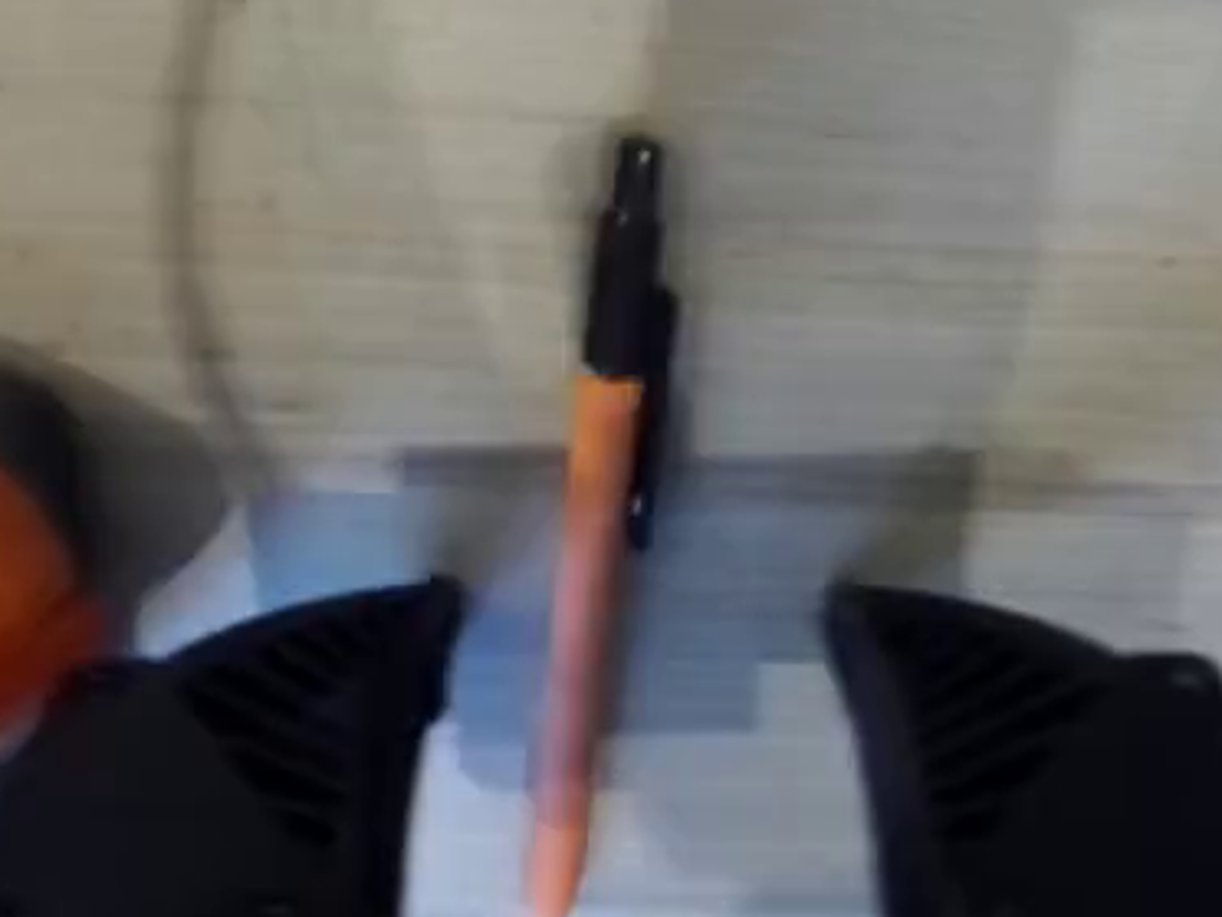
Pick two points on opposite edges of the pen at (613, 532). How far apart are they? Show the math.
Real size ≈ 1.5 cm
Endpoints: (562, 527), (650, 537)
Size in the image = sqrt((650 - 562)^2 + (537 - 527)^2) = 89 px
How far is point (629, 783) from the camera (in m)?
0.23
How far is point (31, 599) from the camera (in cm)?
19.3
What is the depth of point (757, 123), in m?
0.18
